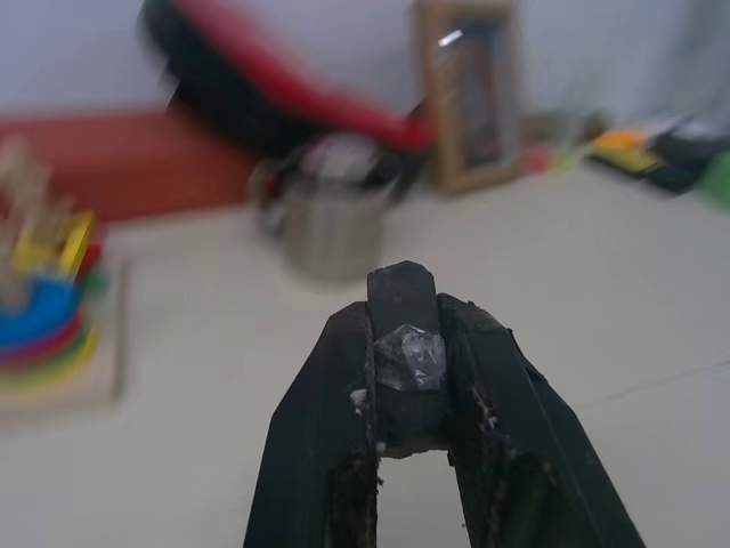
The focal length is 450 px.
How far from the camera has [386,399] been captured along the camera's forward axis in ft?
0.241

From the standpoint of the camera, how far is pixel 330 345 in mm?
73

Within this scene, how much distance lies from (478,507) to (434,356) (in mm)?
23

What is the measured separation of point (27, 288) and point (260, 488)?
22.6 cm

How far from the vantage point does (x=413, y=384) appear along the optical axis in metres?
0.073

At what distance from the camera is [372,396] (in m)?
0.065

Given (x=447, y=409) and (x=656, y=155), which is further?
(x=656, y=155)

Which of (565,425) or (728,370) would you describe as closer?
(565,425)

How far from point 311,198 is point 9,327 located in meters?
0.175

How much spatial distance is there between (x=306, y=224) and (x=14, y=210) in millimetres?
178

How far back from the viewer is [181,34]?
31.1 cm

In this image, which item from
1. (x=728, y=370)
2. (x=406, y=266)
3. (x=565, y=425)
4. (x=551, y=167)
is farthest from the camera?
(x=551, y=167)

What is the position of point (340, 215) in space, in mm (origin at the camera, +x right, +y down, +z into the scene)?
(-16, -40, 295)

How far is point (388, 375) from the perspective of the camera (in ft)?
0.244

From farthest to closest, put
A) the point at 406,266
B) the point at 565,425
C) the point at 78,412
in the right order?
the point at 78,412
the point at 406,266
the point at 565,425

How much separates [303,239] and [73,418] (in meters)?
0.171

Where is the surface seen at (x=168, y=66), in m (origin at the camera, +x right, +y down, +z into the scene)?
(-0.146, -0.155, 0.330)

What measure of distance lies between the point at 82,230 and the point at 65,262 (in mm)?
36

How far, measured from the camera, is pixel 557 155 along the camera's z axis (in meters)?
0.560

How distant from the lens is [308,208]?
0.990ft

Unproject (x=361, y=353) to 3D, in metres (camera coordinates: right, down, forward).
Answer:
(-0.001, 0.012, 0.071)

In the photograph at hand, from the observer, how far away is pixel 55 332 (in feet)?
0.701

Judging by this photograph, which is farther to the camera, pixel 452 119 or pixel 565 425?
pixel 452 119
